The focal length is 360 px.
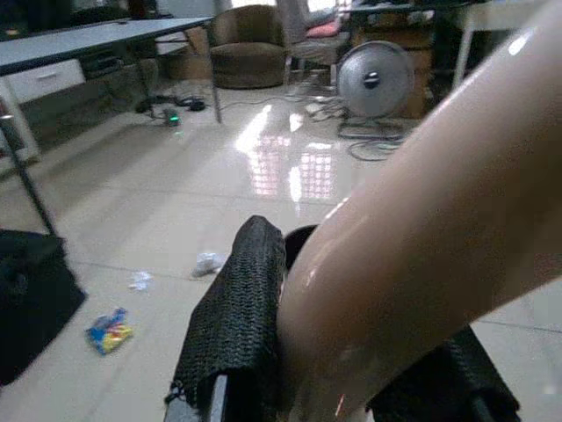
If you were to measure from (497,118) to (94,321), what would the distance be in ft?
3.764

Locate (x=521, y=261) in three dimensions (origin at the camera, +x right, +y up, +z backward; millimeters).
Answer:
(44, -10, -65)

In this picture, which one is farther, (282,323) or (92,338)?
(92,338)

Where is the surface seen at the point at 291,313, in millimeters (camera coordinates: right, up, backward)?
(2, -19, -64)

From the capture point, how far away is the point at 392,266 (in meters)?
0.070

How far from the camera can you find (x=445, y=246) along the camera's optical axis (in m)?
0.065

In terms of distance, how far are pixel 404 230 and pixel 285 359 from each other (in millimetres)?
32

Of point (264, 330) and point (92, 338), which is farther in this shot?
point (92, 338)

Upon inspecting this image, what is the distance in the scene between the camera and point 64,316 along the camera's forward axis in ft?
3.232

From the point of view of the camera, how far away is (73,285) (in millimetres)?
1021

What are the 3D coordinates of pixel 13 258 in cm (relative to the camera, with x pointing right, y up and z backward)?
(-65.3, -12.2, -86.7)

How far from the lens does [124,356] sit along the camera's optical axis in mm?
897

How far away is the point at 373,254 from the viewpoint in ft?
0.235

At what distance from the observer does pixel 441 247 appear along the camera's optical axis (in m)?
0.065

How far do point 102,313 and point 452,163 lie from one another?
1.142m

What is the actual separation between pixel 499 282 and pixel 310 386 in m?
0.041

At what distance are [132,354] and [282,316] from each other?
97.8 centimetres

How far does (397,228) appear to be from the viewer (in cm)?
6.9

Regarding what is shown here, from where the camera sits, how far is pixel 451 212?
63mm

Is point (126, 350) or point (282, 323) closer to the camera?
point (282, 323)
